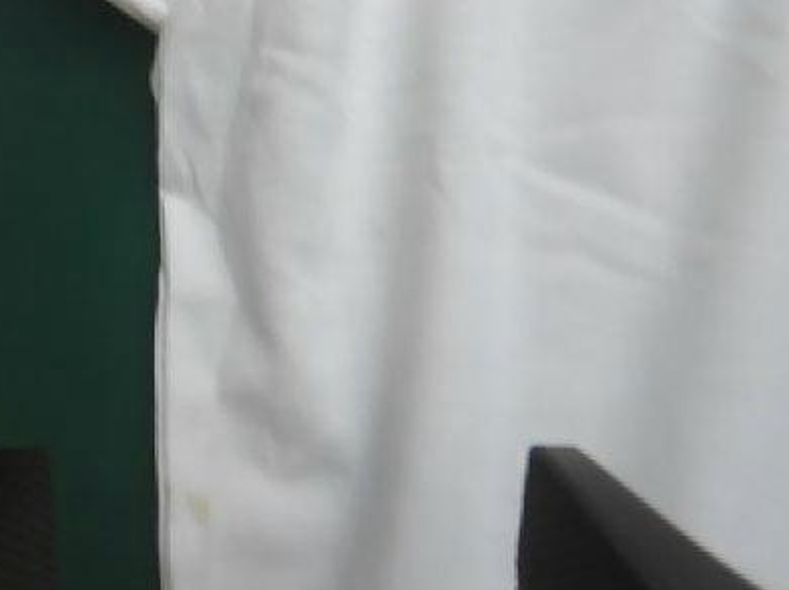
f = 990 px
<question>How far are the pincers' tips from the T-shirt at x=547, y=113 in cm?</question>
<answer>About 13.3 centimeters straight-line.</answer>
